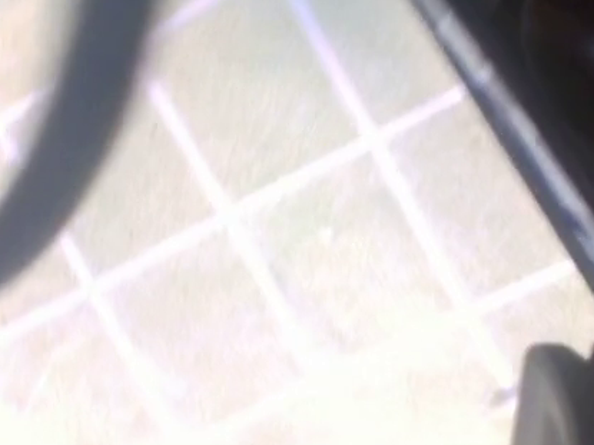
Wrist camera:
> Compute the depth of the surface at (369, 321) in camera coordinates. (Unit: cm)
Roughly 20.9 centimetres.
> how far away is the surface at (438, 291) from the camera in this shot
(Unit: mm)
It's 207 millimetres away.
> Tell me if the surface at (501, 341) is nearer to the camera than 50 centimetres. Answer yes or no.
Yes
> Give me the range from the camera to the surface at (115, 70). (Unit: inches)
Around 8.1 inches.
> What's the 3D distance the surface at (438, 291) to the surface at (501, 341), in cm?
roughly 1.9 centimetres
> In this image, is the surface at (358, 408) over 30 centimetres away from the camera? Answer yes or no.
No
